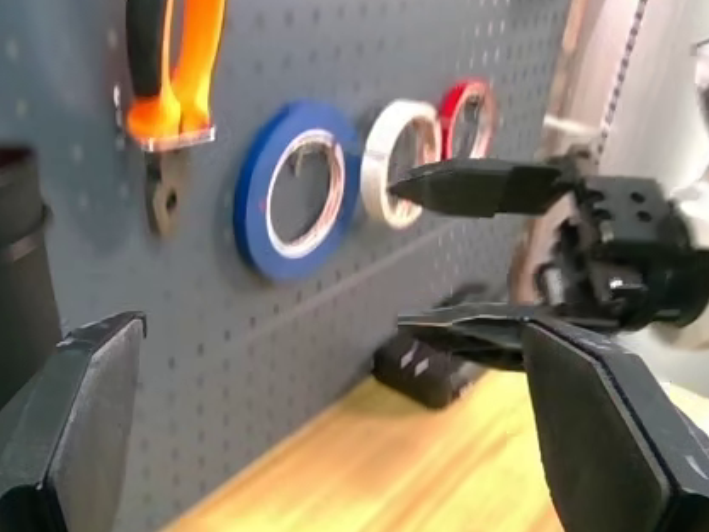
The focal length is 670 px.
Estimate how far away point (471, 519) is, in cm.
48.8
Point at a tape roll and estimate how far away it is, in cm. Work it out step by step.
Pixel: (301, 126)
Edge pixels: (279, 279), (314, 102)
Size in the image = sqrt((314 - 279)^2 + (279 - 102)^2) = 180 px
Actual size ≈ 11.5 cm
Depth = focal length * actual size / size in the image = 670 * 11.5 / 180 = 42.8 cm
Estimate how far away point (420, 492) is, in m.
0.509
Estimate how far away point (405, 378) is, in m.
0.601
